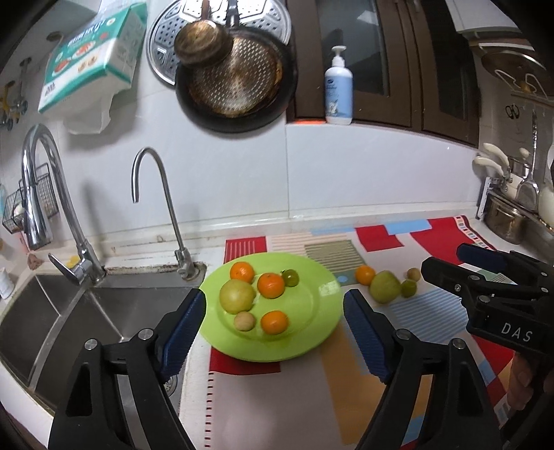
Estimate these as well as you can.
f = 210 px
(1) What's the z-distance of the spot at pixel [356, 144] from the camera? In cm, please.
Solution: 40.8 cm
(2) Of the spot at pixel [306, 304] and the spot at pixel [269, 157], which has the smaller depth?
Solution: the spot at pixel [306, 304]
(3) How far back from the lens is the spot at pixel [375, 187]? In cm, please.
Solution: 46.1 cm
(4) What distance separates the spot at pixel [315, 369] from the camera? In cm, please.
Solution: 21.1 cm
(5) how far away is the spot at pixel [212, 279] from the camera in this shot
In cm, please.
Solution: 34.2 cm
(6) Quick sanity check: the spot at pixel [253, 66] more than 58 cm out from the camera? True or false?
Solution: false
